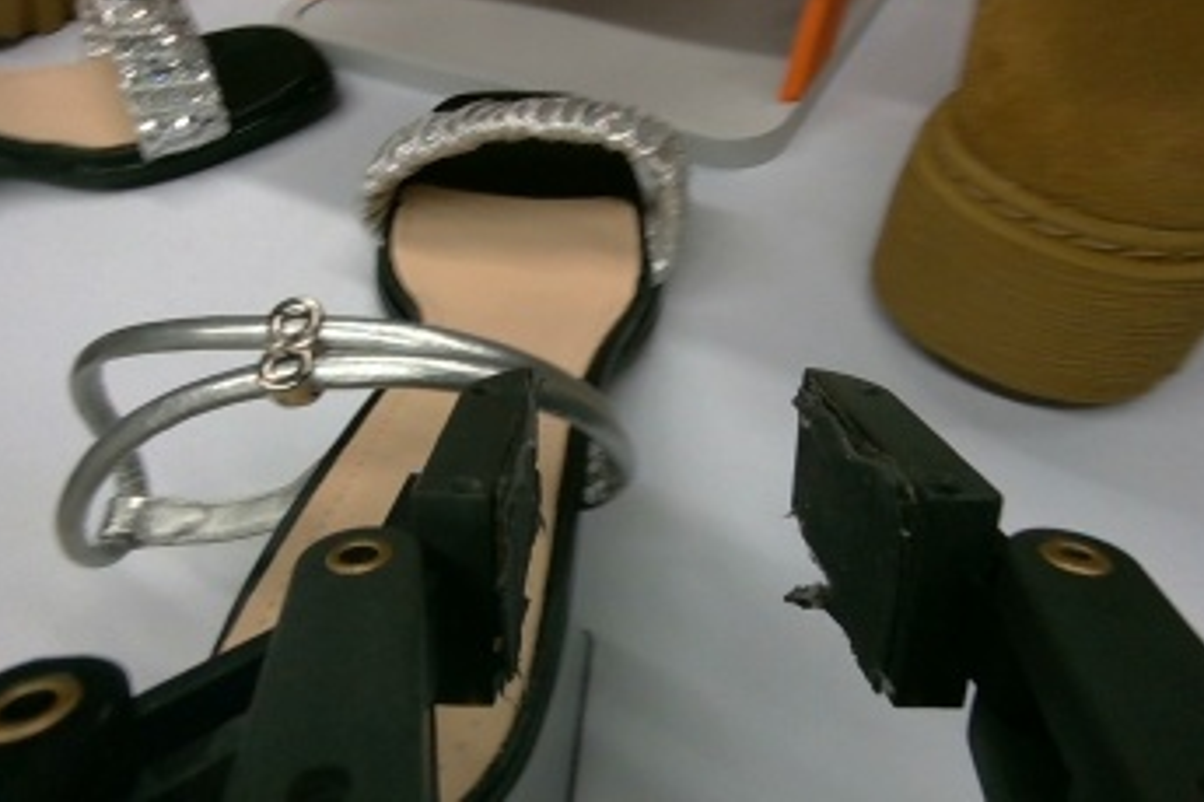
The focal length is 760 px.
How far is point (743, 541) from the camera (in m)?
0.176
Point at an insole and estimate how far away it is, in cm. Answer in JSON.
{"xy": [516, 267], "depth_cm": 21.6}
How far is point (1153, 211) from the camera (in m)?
0.157
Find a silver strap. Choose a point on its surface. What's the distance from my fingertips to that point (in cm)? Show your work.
Where the fingertips would meet: pixel (660, 425), depth ≈ 11.2 cm
Silver strap: pixel (141, 33), depth ≈ 26.8 cm
Forward = object depth − fingertip depth = 26.8 − 11.2 = 15.6 cm
Right of the fingertips ≈ -17.2 cm
Down from the fingertips ≈ -13.0 cm
Total distance = √(forward² + right² + down²) = √(15.6² + (-17.2)² + (-13.0)²) = 26.6 cm
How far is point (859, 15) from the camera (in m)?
0.312
